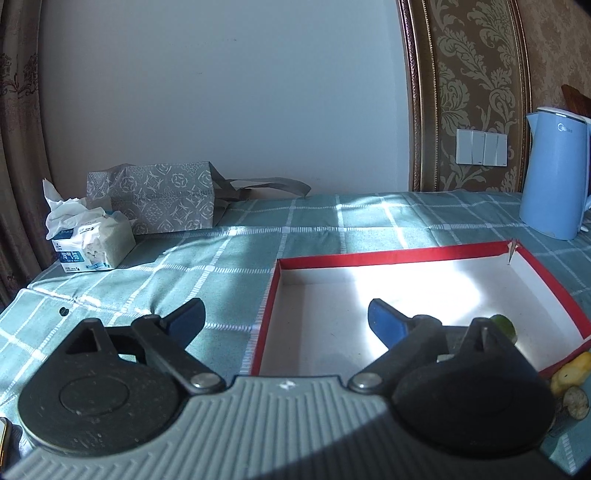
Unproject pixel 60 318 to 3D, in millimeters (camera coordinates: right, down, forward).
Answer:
(-309, 115, 267)

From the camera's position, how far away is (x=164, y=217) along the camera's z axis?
0.463 meters

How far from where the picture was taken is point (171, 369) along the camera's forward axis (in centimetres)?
6.4

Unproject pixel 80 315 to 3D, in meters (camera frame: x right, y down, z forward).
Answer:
(-0.273, 0.107, 0.277)

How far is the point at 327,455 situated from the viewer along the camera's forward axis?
0.126 feet

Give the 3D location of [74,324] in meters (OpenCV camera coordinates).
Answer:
(-0.273, 0.116, 0.262)

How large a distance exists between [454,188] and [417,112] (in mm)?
225

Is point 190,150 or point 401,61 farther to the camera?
point 190,150

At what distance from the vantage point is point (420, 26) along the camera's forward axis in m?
0.448

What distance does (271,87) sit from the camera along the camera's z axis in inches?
24.77

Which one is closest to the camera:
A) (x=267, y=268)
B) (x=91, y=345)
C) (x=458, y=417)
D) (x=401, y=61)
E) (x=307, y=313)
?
(x=458, y=417)

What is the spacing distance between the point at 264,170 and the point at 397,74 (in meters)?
0.435

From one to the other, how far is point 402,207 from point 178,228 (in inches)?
16.41

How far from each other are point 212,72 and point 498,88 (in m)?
0.766

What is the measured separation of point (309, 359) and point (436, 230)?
12.09 inches

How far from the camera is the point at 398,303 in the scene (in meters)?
0.258

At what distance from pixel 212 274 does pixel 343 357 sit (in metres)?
0.210

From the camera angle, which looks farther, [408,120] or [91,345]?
[408,120]

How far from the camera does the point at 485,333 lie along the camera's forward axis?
0.228ft

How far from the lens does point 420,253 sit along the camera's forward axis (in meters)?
0.292

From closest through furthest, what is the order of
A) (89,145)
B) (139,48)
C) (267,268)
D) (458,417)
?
(458,417) → (267,268) → (139,48) → (89,145)

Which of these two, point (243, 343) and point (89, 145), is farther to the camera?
point (89, 145)

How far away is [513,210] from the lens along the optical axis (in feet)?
1.423
